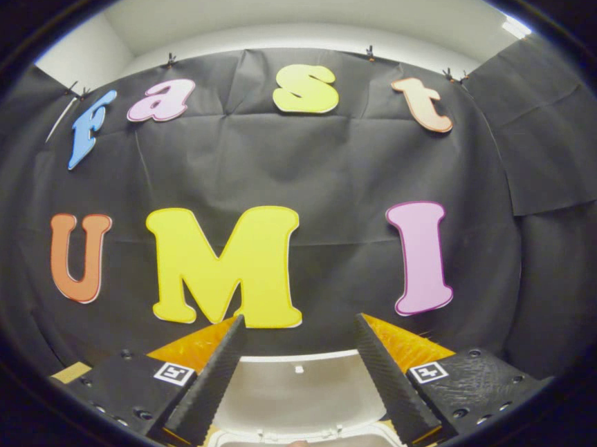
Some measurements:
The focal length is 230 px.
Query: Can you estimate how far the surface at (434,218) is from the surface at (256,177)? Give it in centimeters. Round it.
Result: ~45 centimeters
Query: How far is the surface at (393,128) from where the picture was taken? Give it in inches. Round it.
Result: 21 inches, roughly.
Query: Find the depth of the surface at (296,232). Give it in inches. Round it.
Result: Roughly 19 inches from the viewpoint.
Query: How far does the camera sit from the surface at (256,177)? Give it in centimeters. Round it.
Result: The camera is 50 centimeters from the surface at (256,177).
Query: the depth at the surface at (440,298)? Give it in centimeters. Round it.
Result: That's 44 centimeters.
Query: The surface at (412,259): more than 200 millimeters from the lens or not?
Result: yes
